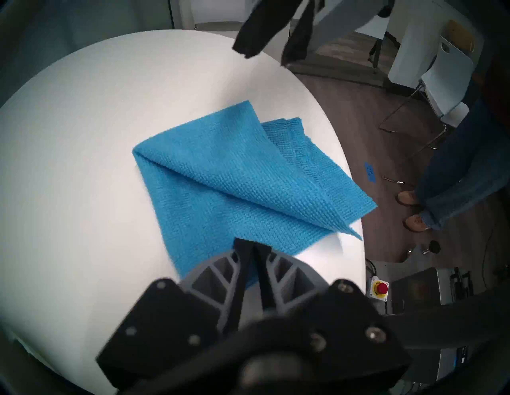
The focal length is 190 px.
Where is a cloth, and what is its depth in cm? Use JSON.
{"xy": [225, 176], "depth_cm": 13.0}
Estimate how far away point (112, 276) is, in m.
0.110
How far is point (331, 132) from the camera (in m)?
0.186
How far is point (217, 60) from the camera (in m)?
0.275
